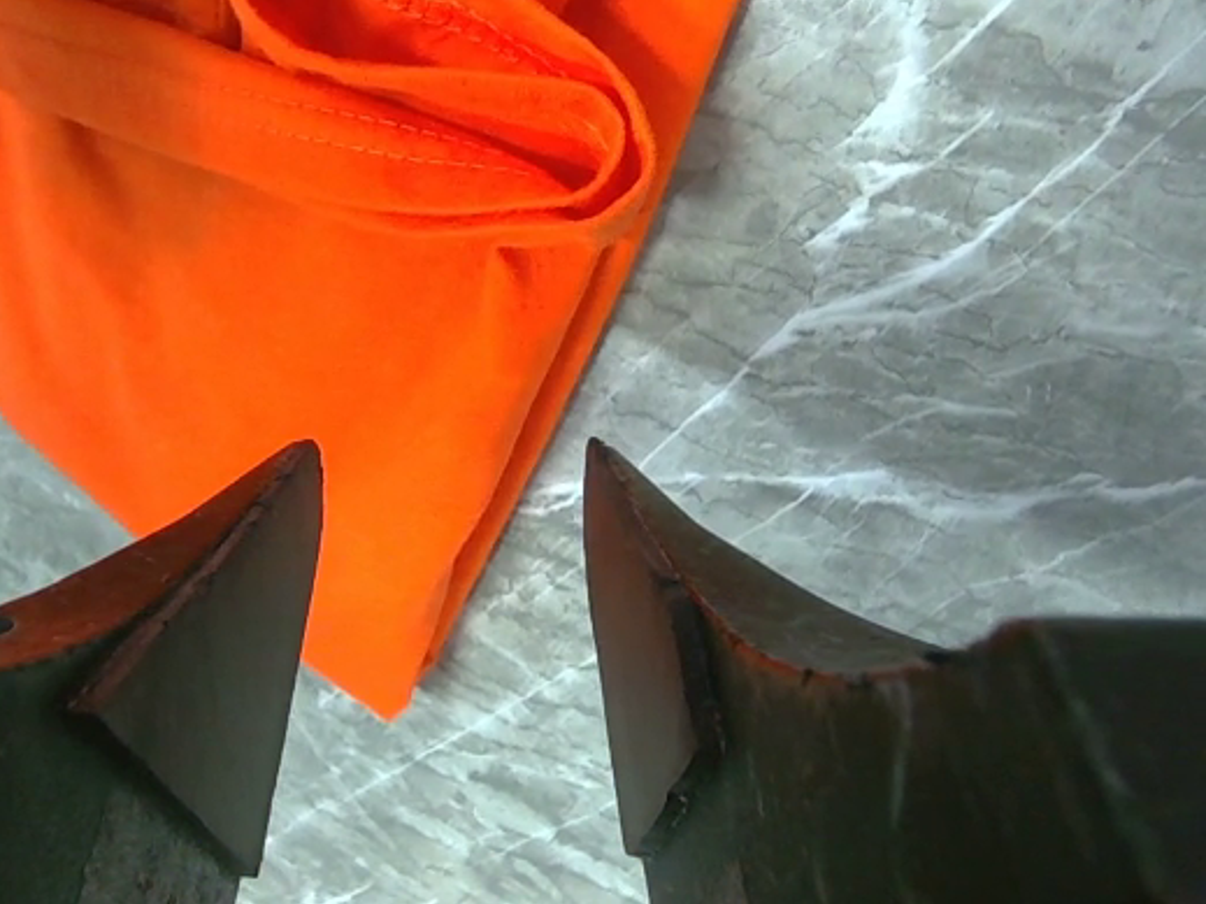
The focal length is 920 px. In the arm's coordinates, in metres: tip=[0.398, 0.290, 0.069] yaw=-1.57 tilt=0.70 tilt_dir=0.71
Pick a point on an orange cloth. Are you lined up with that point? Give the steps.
Orange cloth: pixel (300, 159)
Going straight down, the gripper lands at: (563, 371)
Offset right in the image ~ -0.045 m
Offset up in the image ~ 0.043 m
Image right, in the arm's axes = (cos(yaw), sin(yaw)) = (cos(-1.57), sin(-1.57)) = (0.001, -1.000)
Image up, in the arm's axes = (-sin(yaw), cos(yaw)) = (1.000, 0.001)
Move = offset right * image right + offset up * image up = -0.045 * (0.001, -1.000) + 0.043 * (1.000, 0.001) = (0.043, 0.045) m
Goal = tip + move = (0.398, 0.290) + (0.043, 0.045) = (0.441, 0.335) m
Distance to move = sqrt(0.043**2 + 0.045**2) = 0.062 m
Lined up (within 0.02 m)? 0.062 >= 0.02, so no
